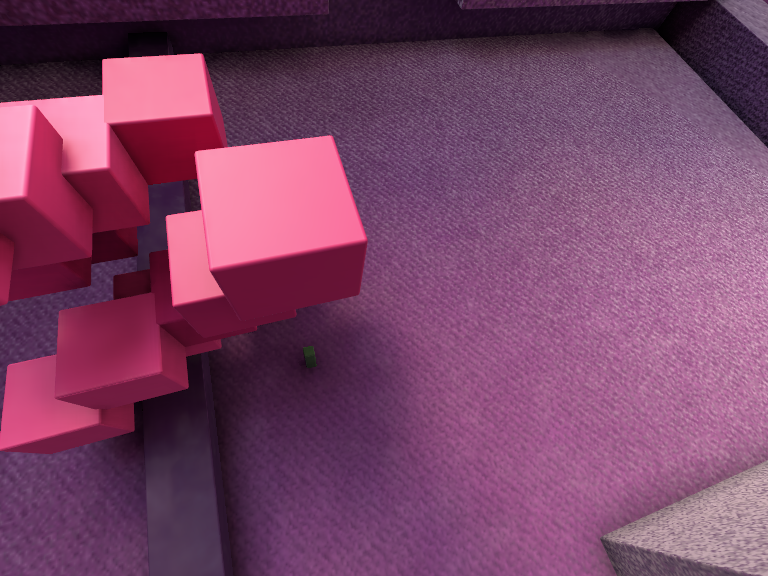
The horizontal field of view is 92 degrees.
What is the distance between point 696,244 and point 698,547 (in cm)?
49.1

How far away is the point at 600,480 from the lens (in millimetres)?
434

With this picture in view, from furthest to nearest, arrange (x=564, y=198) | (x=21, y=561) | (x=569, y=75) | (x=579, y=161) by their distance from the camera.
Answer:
(x=569, y=75) > (x=579, y=161) > (x=564, y=198) > (x=21, y=561)

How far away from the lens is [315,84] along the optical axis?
675 millimetres

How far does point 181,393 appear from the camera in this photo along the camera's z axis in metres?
0.382

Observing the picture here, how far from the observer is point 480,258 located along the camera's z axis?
552 mm

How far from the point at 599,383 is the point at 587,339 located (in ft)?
0.198

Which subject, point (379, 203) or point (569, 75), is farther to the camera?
point (569, 75)

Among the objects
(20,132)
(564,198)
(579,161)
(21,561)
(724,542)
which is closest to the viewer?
(20,132)

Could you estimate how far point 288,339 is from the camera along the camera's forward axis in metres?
0.462

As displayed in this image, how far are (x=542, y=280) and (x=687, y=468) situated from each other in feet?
0.936

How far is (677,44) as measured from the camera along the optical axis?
899 millimetres

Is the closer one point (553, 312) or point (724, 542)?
point (724, 542)

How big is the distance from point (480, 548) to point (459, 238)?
39.0 centimetres

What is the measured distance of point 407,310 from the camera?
1.639 feet

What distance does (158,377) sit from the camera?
0.282 metres

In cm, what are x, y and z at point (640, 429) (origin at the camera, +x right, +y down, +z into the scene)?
(32.3, 17.8, 46.8)

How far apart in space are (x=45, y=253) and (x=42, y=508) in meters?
0.297

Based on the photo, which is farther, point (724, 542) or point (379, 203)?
point (379, 203)

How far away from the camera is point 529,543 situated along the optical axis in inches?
15.63

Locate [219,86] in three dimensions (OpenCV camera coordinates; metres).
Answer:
(-0.285, -0.349, 0.642)

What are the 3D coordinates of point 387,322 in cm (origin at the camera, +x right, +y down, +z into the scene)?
(0.5, 4.5, 48.8)

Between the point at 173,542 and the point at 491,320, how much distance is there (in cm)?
42.0
